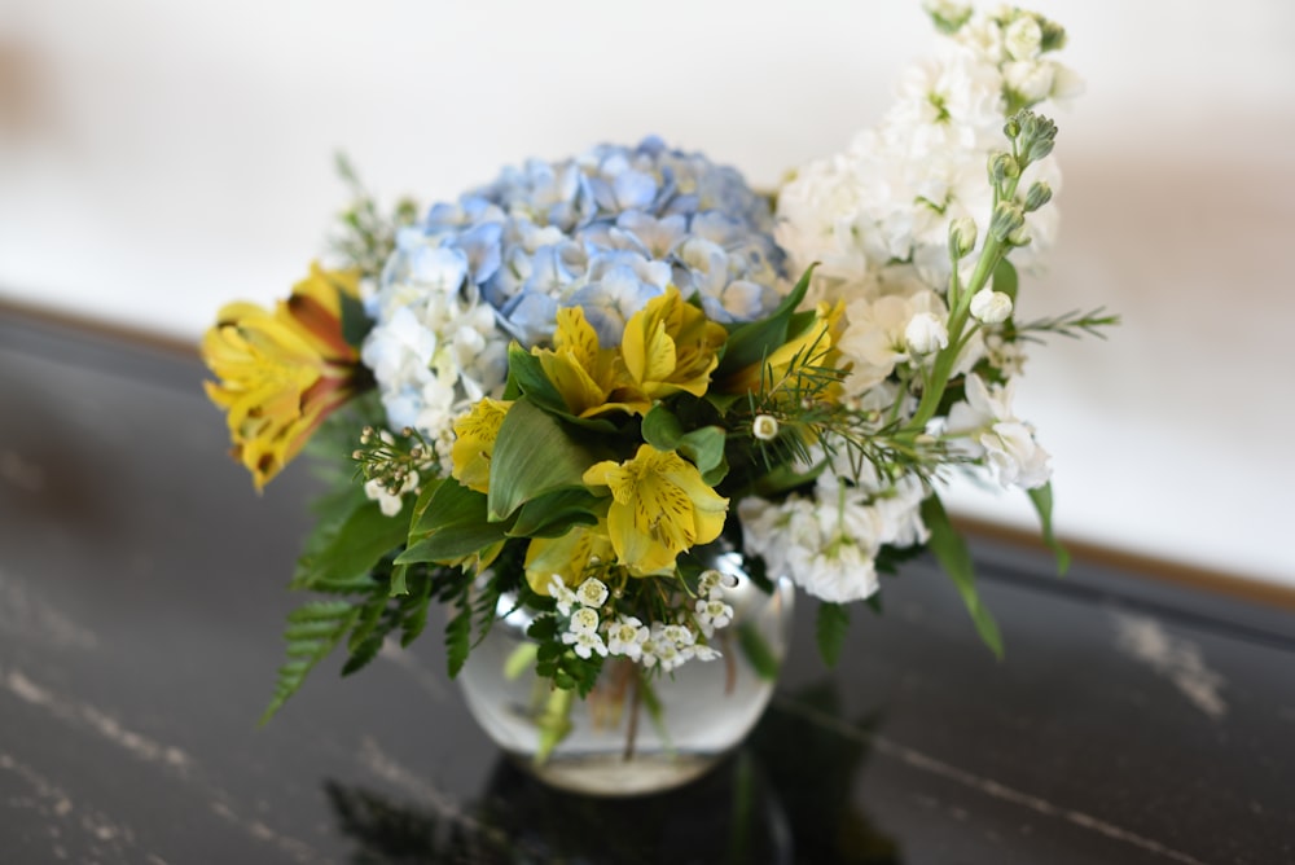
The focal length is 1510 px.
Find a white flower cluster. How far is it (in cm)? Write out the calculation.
Position in the image: (835, 530)
Edges: (750, 550), (920, 506)
Size in pixels = √((920 - 750)² + (550 - 506)²) = 176 px
Physical size ≈ 5.9 cm
Distance = focal length · physical size / size in pixels = 1510 · 5.9 / 176 = 50.6 cm
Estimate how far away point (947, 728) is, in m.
0.667
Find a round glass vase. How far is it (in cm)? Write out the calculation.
Position in the image: (632, 701)
Edges: (487, 732), (780, 664)
Size in pixels = √((780 - 487)² + (732 - 664)²) = 301 px
Physical size ≈ 11.8 cm
Distance = focal length · physical size / size in pixels = 1510 · 11.8 / 301 = 59.2 cm
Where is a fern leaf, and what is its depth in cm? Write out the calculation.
Position in the image: (308, 645)
Edges: (260, 721), (337, 601)
Size in pixels = √((337 - 260)² + (721 - 601)²) = 143 px
Physical size ≈ 4.9 cm
Distance = focal length · physical size / size in pixels = 1510 · 4.9 / 143 = 51.7 cm
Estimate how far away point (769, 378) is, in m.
0.479
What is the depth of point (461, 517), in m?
0.473
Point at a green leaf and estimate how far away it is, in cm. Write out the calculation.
Position in the image: (960, 570)
Edges: (927, 497), (1000, 659)
Size in pixels = √((1000 - 927)² + (659 - 497)²) = 178 px
Physical size ≈ 6.4 cm
Distance = focal length · physical size / size in pixels = 1510 · 6.4 / 178 = 54.3 cm
